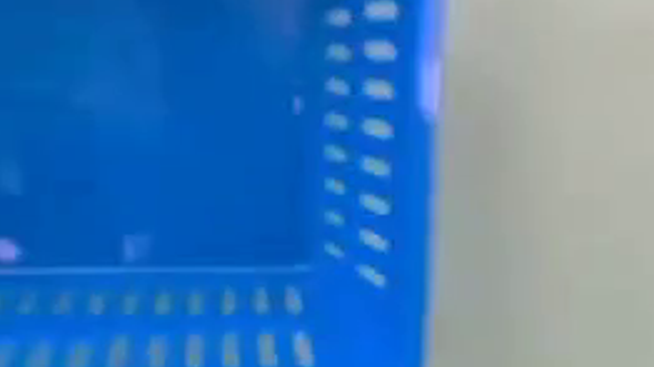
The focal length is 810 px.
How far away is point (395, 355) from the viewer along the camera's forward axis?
14.7 cm

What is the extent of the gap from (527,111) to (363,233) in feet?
0.198

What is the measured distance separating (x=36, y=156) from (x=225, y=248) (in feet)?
0.151

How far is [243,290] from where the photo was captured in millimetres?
185

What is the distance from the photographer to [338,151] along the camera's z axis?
0.585 ft

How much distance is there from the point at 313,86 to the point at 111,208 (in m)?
0.054

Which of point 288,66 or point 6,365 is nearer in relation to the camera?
point 6,365

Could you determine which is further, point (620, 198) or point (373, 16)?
point (620, 198)

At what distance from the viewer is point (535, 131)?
0.654 feet

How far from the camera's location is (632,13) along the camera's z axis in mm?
199

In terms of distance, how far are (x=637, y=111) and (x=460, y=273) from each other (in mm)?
60

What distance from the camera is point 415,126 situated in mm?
140

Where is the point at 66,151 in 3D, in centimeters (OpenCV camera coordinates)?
(-5.7, -0.7, 18.5)

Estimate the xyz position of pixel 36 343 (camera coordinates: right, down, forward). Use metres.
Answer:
(-0.057, 0.032, 0.160)

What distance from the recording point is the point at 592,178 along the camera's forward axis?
7.98 inches

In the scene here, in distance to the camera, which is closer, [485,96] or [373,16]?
[373,16]

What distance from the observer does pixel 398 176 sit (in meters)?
0.147

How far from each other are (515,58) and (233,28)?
0.067 metres

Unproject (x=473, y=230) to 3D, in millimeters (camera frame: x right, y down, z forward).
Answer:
(37, 12, 200)

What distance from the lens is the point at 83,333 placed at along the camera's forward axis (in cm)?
16.4

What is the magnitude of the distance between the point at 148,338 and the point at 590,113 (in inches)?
4.67
